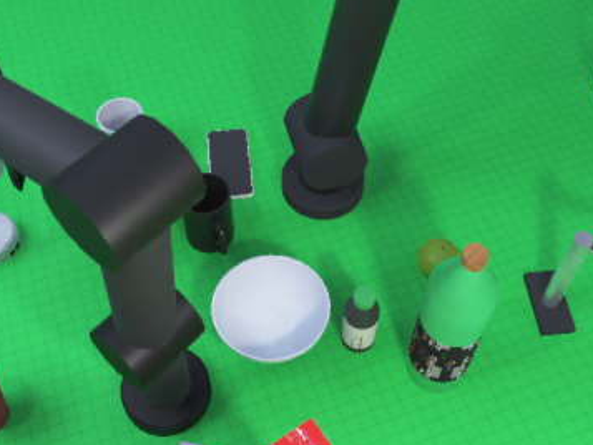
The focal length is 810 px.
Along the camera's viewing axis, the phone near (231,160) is 1.38 m out.
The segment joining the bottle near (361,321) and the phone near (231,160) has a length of 0.41 m.
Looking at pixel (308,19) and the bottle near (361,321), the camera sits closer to the bottle near (361,321).
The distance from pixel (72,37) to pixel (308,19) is 0.46 m.
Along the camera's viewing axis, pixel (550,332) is 1.21 m out.
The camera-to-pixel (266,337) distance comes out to 1.21 m.
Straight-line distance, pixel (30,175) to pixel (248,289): 0.54 m.
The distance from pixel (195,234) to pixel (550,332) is 0.56 m.
